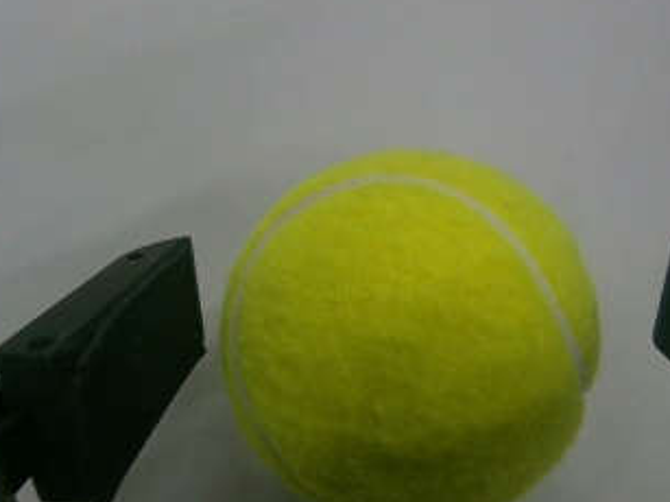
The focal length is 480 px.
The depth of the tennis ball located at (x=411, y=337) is 2.3 inches.
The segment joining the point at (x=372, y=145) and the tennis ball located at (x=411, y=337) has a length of 3.8 inches.
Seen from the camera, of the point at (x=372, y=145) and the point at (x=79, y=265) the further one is the point at (x=372, y=145).
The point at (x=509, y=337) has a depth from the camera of 2.3 inches.
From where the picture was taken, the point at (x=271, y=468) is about 4.3 inches away.
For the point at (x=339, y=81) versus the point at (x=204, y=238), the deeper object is the point at (x=339, y=81).
